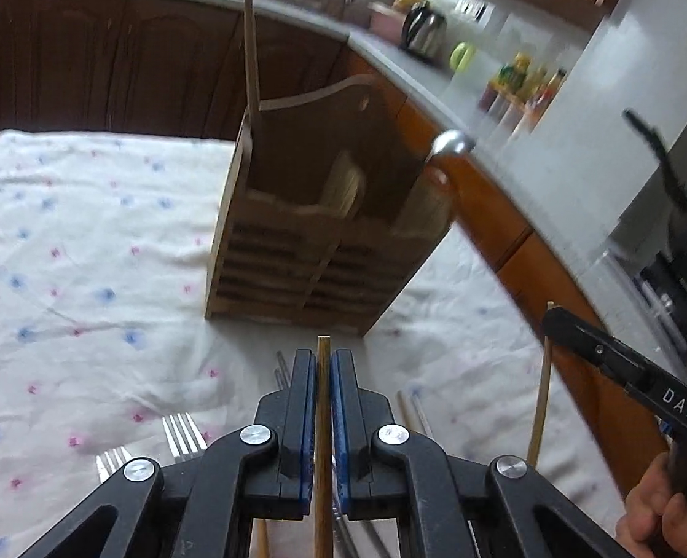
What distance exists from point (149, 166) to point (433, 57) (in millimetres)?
1245

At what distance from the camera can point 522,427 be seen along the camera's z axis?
313 millimetres

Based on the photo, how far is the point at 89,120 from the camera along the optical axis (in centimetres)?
91.4

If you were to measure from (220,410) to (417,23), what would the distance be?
4.600 ft

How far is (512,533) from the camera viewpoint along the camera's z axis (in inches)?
2.01

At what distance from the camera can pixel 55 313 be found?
206 mm

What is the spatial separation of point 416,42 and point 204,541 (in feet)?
4.812

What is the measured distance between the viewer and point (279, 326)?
0.287 metres

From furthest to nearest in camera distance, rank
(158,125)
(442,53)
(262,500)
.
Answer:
1. (442,53)
2. (158,125)
3. (262,500)

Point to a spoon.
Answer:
[450,146]

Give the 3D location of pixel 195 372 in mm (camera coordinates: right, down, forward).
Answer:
(-93, 59, 230)

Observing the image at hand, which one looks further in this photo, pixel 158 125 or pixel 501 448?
pixel 158 125

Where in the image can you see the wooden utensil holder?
(317, 238)

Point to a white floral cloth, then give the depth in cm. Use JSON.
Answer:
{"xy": [59, 287], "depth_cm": 22.0}

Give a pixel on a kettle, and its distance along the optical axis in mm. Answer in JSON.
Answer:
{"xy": [425, 26], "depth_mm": 1154}

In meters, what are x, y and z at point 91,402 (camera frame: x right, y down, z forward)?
(-0.143, 0.072, 0.182)

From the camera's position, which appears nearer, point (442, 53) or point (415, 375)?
point (415, 375)

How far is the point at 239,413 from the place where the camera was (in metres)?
0.223

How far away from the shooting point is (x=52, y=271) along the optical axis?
225mm

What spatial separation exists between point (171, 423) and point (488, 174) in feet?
2.212

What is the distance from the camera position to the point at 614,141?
0.721m

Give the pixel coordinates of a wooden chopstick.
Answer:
(322, 521)
